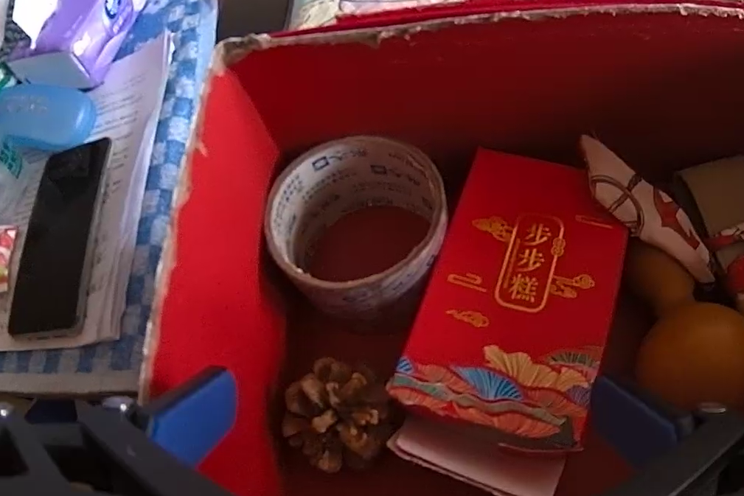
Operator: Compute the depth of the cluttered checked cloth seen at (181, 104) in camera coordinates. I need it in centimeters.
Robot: 40.1
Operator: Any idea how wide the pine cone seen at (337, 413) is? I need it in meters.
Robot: 0.047
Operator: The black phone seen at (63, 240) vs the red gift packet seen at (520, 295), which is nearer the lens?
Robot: red gift packet
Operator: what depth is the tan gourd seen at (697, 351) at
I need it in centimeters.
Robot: 20.4
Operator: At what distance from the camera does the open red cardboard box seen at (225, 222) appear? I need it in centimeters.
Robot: 20.7
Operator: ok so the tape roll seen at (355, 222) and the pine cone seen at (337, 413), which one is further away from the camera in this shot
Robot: tape roll
